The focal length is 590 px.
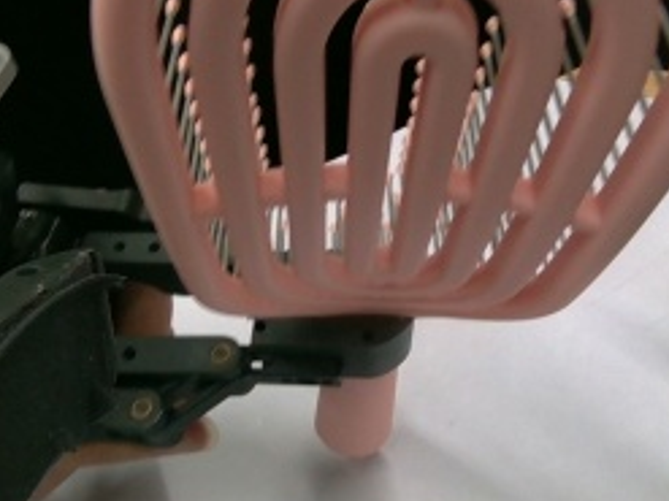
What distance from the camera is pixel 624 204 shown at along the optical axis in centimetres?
8.4

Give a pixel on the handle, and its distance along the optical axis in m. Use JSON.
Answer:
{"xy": [361, 415], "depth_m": 0.201}

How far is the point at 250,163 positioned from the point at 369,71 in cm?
2.8

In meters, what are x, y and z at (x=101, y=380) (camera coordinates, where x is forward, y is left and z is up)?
(0.102, 0.040, -0.022)

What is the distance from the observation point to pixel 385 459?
0.240 metres

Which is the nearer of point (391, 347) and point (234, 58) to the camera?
point (234, 58)

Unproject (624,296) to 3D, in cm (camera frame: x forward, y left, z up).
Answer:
(28.2, -14.2, -2.2)

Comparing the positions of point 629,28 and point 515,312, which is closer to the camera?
point 629,28

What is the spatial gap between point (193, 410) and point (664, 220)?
29.2 centimetres

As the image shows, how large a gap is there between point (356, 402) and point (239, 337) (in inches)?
5.71

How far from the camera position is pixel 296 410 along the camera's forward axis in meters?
0.273

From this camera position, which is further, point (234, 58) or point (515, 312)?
point (515, 312)

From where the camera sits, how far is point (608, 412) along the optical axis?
9.10 inches

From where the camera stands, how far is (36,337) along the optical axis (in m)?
0.084

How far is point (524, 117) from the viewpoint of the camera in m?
0.075

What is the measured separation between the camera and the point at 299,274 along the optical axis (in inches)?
4.06

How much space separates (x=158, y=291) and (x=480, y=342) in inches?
6.23

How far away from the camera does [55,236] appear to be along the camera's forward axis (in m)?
0.164
